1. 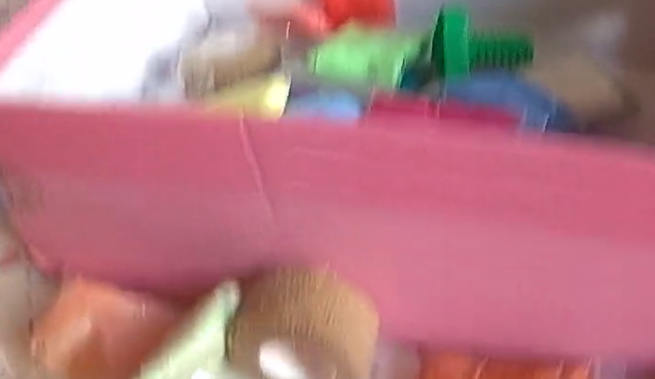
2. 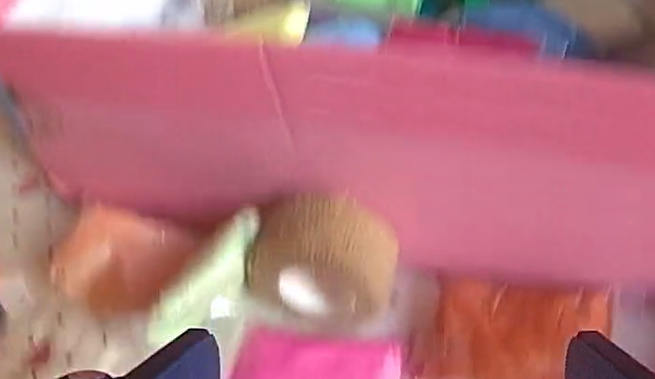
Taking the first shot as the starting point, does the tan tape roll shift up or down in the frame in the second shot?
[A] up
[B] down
A
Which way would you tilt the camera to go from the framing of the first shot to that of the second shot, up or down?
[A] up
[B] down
B
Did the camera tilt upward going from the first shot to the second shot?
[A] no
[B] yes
A
